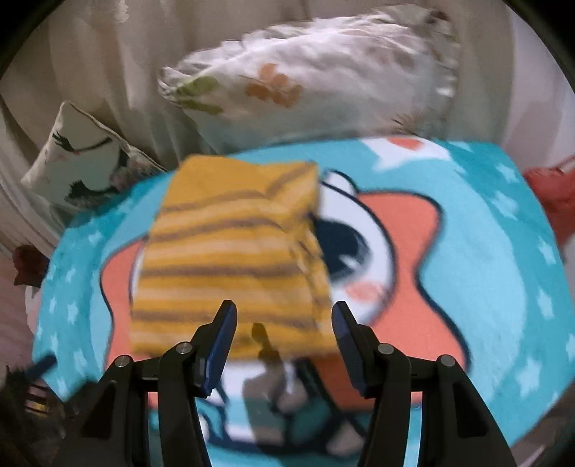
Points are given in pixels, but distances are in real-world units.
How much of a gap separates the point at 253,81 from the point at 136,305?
0.32 metres

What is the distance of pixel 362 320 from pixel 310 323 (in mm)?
62

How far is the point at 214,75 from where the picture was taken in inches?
9.34

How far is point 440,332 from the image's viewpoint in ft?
0.52

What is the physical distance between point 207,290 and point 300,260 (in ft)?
0.27

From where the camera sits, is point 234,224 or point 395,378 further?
point 234,224

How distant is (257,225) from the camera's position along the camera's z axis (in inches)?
7.25

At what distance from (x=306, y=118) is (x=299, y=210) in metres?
0.19

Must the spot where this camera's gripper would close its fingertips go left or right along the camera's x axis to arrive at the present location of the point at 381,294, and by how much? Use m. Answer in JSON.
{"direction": "right", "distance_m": 0.093}

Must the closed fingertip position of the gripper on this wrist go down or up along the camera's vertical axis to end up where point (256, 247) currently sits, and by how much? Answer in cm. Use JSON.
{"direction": "up", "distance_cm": 3.5}

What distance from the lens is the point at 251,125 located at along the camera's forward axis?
0.32 meters

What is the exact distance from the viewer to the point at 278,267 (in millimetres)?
167

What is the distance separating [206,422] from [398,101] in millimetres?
486

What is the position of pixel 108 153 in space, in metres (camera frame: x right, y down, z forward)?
(-0.351, -0.185, 0.306)

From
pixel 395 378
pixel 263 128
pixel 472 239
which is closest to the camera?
pixel 395 378

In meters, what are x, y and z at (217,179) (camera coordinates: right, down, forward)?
(-0.085, -0.085, 0.263)

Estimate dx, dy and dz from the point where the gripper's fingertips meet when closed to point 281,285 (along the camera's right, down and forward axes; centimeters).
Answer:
(-0.3, -0.7, 3.4)

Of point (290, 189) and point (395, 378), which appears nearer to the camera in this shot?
point (395, 378)

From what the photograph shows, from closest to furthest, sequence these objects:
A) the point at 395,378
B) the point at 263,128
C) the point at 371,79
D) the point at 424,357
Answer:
the point at 395,378 < the point at 424,357 < the point at 371,79 < the point at 263,128

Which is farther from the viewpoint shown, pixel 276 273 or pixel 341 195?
pixel 341 195

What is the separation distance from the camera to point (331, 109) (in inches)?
11.16

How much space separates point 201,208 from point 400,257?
0.22m

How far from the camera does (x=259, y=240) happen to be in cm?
17.7

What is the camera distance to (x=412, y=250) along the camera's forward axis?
0.21 metres

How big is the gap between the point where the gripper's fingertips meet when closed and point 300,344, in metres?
0.06

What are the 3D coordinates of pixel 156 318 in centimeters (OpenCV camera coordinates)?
(-11.8, 6.7, 17.1)

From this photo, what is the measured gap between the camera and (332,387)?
16.1 centimetres
